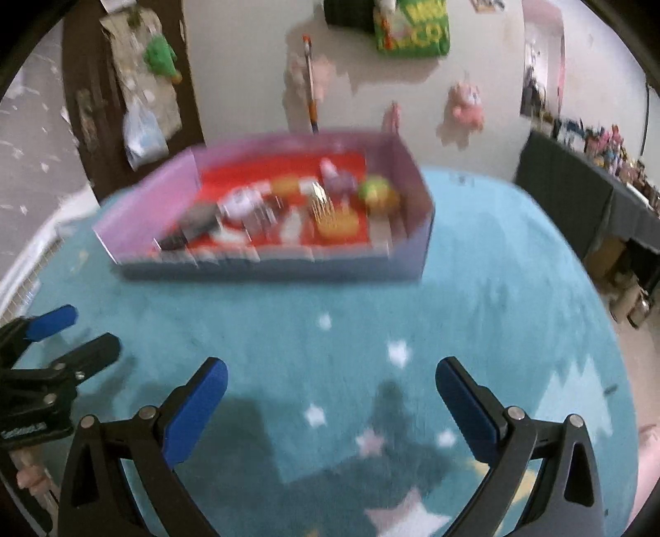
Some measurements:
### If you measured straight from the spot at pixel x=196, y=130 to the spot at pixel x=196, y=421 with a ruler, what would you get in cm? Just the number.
153.5

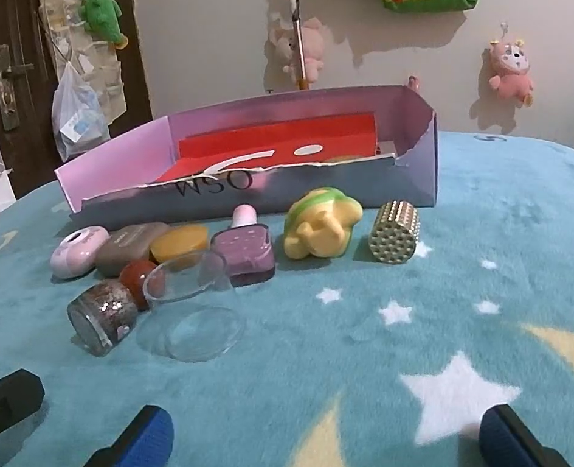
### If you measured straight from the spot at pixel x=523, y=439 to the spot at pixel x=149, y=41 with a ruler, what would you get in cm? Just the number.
169.8

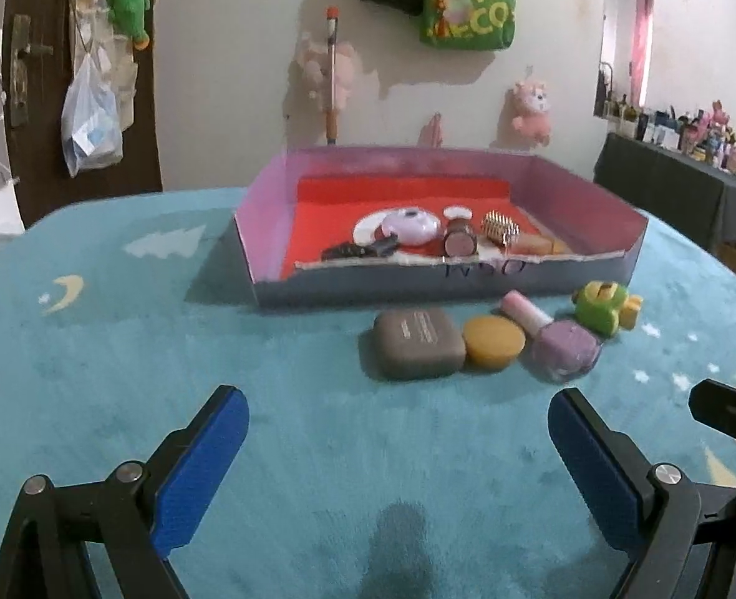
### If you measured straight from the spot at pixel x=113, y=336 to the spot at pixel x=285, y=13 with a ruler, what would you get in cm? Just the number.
129.1

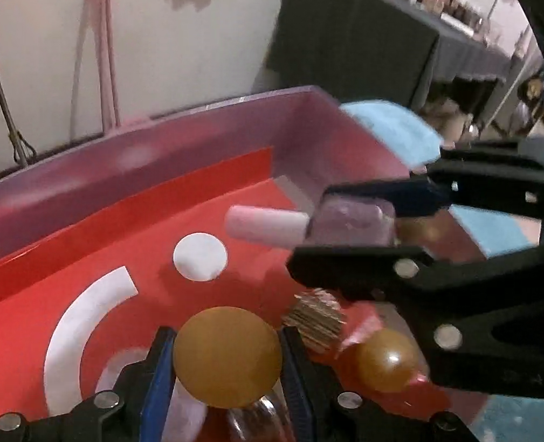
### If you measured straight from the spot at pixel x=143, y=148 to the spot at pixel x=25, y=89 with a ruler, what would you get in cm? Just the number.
105.3

